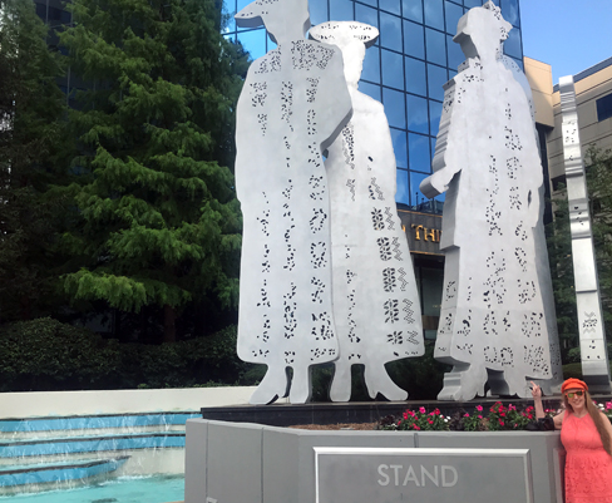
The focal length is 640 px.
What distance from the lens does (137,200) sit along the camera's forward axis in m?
19.1

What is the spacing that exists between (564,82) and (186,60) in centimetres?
1299

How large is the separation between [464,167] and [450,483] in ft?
23.3

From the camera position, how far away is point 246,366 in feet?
65.4

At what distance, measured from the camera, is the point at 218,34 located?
862 inches

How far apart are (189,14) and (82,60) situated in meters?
3.89

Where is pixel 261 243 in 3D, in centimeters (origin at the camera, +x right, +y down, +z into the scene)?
(-68, -11, 985)

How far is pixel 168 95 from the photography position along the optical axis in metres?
19.8

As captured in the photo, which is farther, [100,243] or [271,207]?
[100,243]

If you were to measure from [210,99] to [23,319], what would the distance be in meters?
8.85

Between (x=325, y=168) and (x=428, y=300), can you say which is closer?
(x=325, y=168)

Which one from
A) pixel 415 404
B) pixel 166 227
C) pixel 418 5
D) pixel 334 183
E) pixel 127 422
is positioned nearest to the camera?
pixel 415 404

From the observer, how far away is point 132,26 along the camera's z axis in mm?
22210

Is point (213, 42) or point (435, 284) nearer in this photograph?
point (213, 42)

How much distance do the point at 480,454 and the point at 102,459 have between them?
9.80 m

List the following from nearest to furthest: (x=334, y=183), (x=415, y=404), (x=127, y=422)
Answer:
1. (x=415, y=404)
2. (x=334, y=183)
3. (x=127, y=422)

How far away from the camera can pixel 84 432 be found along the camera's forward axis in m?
14.0

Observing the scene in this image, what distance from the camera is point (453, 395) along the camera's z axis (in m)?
10.1

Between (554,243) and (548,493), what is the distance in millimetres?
20654

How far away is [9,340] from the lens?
1652cm

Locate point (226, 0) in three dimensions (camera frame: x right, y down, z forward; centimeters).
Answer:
(-346, -1089, 2816)

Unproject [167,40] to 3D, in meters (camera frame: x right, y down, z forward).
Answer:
(-4.60, -7.00, 21.56)

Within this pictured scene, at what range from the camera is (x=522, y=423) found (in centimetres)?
560
